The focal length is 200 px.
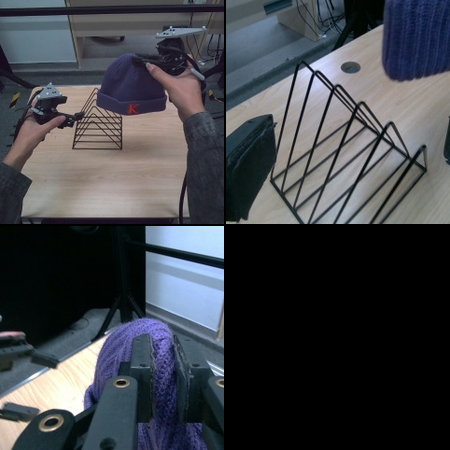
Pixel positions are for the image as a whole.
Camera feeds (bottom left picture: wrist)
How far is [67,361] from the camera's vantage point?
26.55 inches

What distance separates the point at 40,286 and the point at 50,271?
0.404 feet

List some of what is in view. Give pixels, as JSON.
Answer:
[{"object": "beanie", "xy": [115, 353]}]

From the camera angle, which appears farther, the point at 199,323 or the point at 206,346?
the point at 199,323

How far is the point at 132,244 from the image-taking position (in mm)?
1290

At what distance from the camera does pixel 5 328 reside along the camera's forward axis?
4.969 ft

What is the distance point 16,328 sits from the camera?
1570 mm

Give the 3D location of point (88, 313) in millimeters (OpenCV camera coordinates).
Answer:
(-234, -255, 2156)

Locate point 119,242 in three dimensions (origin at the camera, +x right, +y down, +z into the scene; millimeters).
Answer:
(49, -627, 1334)

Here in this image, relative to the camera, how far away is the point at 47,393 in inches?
23.11

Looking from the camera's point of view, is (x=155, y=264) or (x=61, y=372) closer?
(x=61, y=372)

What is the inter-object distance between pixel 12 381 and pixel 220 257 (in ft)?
5.375

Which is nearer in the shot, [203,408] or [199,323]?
[203,408]

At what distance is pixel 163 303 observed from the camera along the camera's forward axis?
5.796 ft

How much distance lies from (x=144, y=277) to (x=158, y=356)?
143.3cm

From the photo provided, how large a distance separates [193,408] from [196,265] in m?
1.483

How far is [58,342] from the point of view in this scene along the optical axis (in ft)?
6.016

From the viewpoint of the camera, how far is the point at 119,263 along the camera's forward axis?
4.693ft
